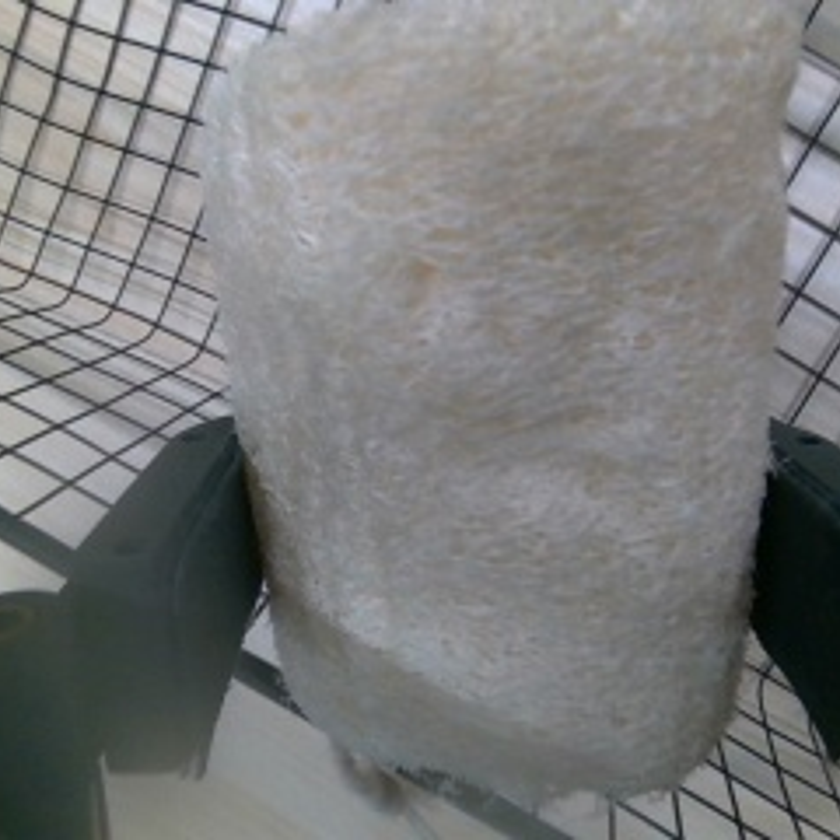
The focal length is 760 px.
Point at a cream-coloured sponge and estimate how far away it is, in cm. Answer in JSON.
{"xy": [498, 180], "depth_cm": 6.0}
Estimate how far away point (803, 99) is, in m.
0.15
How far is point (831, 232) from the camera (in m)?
0.15
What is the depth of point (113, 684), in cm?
6.9
